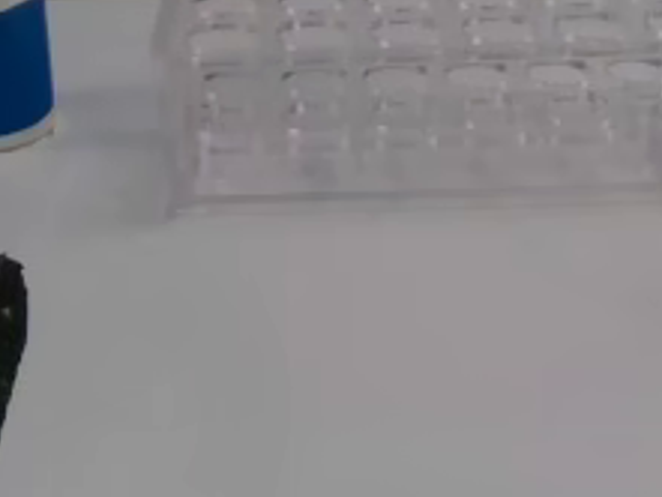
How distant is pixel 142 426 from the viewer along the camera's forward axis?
31.6 centimetres

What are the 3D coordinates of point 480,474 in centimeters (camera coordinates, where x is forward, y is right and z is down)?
(29.8, 4.6, 7.0)

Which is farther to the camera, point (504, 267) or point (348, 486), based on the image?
point (504, 267)

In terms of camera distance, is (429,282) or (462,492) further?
(429,282)

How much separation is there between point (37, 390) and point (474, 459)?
0.15 m

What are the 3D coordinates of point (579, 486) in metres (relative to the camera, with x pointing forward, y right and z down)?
(0.294, 0.076, 0.073)

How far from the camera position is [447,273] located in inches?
15.00

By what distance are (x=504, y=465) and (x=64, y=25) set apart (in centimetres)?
40.3

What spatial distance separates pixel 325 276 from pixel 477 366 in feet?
0.24

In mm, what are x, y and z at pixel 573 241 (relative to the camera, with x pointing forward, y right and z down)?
(397, 98, -2)

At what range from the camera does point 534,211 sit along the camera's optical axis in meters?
0.42

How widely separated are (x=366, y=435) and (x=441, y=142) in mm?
152

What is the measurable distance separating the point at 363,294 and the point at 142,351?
0.09 meters

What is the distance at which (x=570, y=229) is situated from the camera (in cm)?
40.5

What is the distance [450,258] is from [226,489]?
5.59 inches

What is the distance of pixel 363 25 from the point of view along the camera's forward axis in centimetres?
40.6

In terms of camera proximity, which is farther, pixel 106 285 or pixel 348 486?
pixel 106 285

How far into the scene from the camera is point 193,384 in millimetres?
332

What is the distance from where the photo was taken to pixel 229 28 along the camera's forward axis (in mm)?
406

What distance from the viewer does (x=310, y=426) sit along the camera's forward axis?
316 millimetres

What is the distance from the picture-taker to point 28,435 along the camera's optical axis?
0.31m
